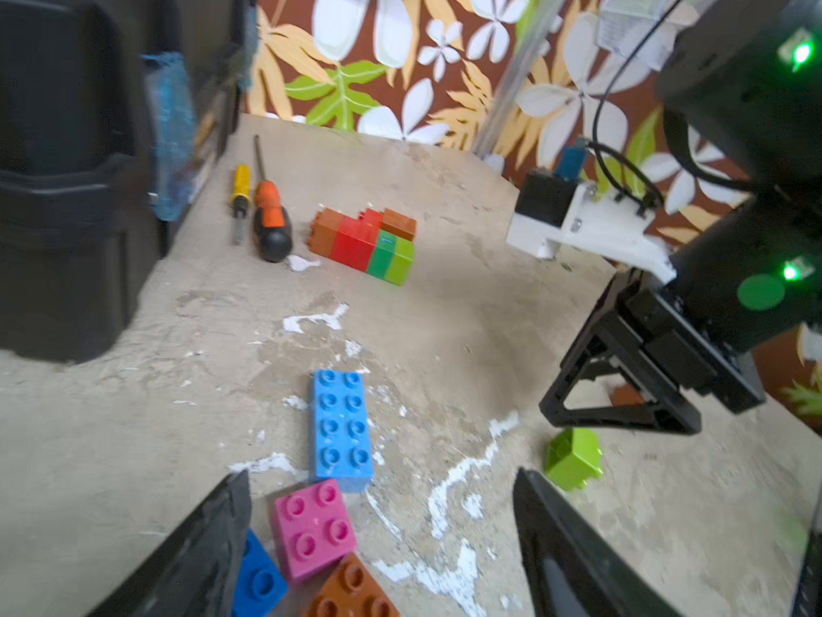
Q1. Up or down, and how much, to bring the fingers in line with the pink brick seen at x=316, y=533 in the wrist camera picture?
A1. 8.2 cm down

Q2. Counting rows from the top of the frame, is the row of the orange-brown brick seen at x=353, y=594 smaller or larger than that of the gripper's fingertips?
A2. larger

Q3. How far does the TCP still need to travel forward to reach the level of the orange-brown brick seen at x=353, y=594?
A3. 2.1 cm

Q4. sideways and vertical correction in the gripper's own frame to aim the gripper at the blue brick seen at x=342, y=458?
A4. 2.4 cm left, 7.7 cm down

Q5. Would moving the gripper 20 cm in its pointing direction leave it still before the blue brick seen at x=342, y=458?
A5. no

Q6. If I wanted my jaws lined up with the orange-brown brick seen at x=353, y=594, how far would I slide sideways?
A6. 1.5 cm left

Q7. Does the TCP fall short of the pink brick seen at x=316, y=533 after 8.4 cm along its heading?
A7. no

